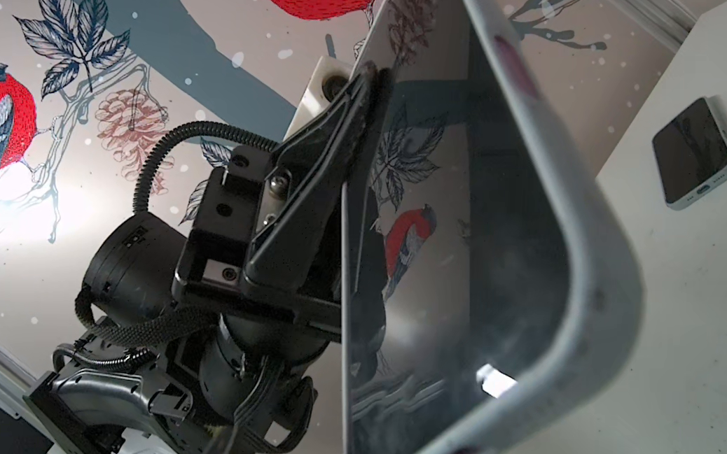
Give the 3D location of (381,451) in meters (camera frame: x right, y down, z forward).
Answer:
(0.003, 0.038, 0.092)

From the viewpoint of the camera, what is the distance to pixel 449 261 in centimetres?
8.5

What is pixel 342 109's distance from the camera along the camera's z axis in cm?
16.5

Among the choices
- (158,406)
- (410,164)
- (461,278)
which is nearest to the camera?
(461,278)

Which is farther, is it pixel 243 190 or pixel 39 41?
pixel 39 41

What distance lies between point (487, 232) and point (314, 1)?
74.6 cm

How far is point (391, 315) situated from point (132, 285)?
0.19m

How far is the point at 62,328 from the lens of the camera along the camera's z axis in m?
0.72

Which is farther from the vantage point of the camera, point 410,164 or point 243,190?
point 243,190

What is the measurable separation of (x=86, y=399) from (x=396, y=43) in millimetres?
366

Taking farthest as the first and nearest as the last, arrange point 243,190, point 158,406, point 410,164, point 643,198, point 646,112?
point 646,112
point 643,198
point 158,406
point 243,190
point 410,164

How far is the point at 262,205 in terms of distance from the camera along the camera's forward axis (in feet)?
0.63

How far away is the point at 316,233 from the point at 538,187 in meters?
0.11

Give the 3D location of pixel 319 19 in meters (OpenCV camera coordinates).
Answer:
(-0.072, -0.315, 0.732)

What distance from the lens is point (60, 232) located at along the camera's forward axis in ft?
2.33

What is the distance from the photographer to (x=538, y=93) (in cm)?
7.7

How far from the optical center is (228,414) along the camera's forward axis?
0.26 m

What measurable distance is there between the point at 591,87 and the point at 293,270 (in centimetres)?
74.6

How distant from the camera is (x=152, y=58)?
71.6cm

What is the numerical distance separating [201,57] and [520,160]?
2.463ft

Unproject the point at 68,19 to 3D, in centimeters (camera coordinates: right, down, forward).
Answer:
(-46.8, -30.8, 70.3)

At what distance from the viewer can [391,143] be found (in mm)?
130

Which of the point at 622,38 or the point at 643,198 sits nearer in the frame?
the point at 643,198
